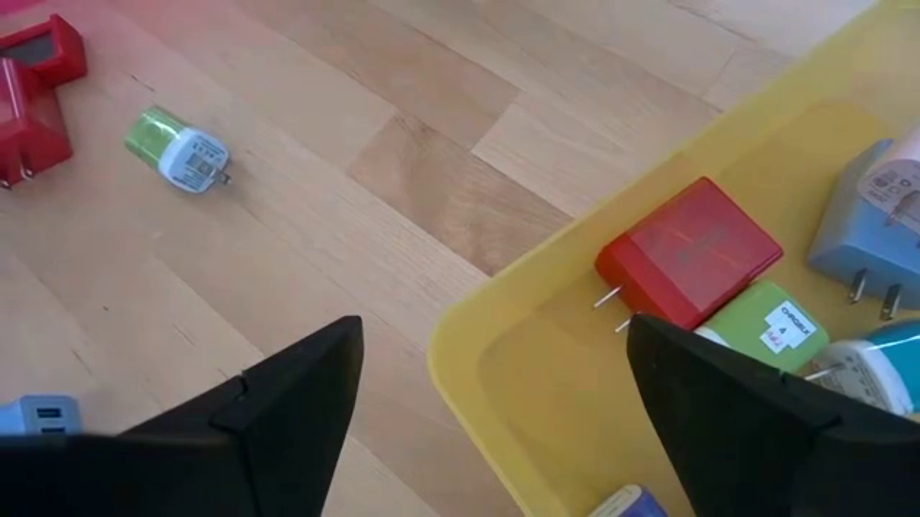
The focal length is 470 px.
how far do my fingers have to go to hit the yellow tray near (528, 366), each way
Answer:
Right 0.019 m, down 0.060 m, forward 0.079 m.
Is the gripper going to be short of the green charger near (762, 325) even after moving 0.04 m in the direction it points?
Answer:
Yes.
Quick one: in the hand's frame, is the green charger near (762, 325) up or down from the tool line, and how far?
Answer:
Down 0.026 m.
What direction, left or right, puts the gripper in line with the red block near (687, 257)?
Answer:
Right.
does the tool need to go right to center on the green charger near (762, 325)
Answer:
Yes.
